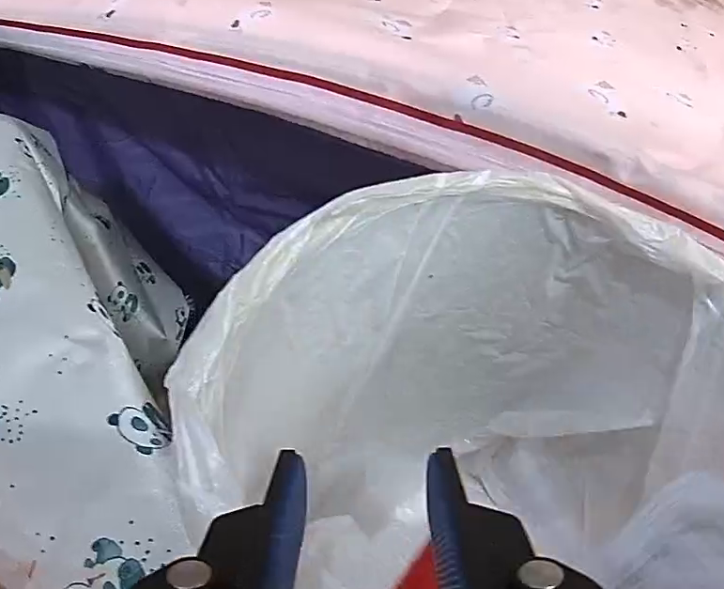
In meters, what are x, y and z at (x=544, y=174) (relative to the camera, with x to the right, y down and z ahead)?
(0.086, -0.057, 0.260)

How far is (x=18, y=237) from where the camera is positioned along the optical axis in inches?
9.51

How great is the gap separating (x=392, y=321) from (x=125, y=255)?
312 mm

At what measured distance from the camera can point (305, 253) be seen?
22.2 cm

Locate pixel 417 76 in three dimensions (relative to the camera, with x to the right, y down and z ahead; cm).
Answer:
(2.7, -10.8, 27.3)

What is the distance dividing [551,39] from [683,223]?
0.174 metres

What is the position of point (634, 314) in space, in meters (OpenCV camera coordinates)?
(0.137, 0.009, 0.269)

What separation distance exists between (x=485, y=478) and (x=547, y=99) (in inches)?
9.59

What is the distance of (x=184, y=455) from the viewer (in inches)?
6.10

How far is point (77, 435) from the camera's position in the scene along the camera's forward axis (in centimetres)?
17.7

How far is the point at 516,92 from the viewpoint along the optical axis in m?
0.263

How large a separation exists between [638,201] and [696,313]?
6.0cm

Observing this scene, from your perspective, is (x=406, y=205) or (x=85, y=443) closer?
(x=85, y=443)

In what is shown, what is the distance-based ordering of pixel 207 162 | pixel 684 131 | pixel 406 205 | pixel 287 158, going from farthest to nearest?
1. pixel 207 162
2. pixel 287 158
3. pixel 684 131
4. pixel 406 205

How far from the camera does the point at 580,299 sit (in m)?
0.286

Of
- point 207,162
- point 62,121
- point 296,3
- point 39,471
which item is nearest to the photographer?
point 39,471

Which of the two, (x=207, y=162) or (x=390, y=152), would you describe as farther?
(x=207, y=162)

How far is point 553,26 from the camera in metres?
0.363

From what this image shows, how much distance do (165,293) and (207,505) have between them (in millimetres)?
434

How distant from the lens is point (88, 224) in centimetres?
43.2

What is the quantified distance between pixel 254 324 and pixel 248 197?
413 millimetres

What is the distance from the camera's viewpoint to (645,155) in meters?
0.247

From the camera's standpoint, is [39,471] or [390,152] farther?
[390,152]
